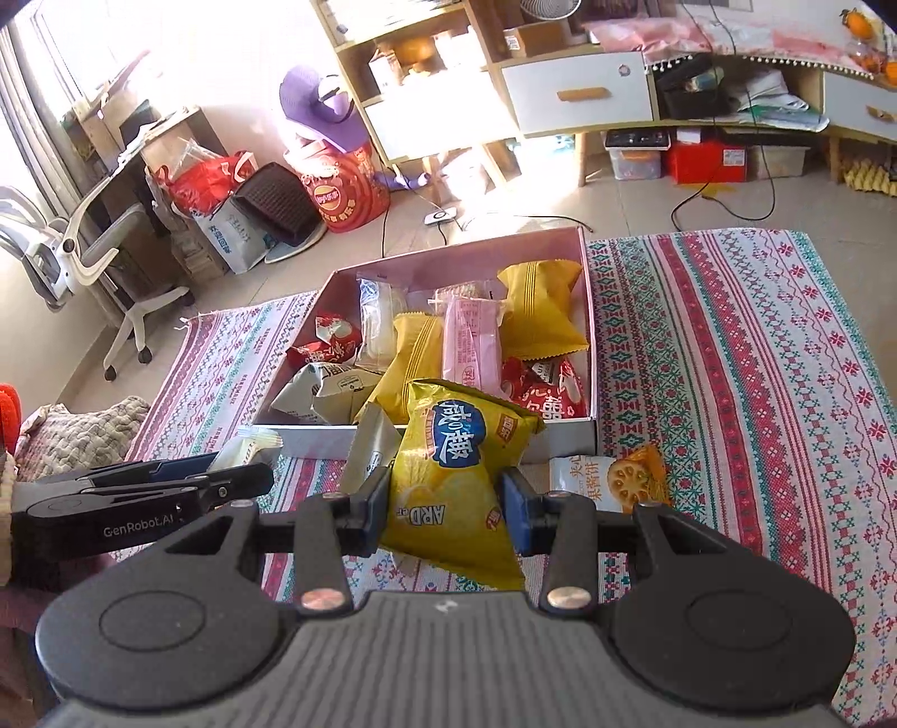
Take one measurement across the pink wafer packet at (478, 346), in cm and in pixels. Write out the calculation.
Actual span: about 3.5 cm
Edges: (443, 346), (500, 346)
Span in pixels = 500 - 443 = 57 px
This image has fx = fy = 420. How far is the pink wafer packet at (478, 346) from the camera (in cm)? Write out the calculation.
Depth = focal length * actual span / span in pixels = 420 * 3.5 / 57 = 25.8 cm
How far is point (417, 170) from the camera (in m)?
1.152
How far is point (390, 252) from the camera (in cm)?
114.5
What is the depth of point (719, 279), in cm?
29.3
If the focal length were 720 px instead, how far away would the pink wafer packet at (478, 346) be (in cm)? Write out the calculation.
Depth = focal length * actual span / span in pixels = 720 * 3.5 / 57 = 44.2 cm
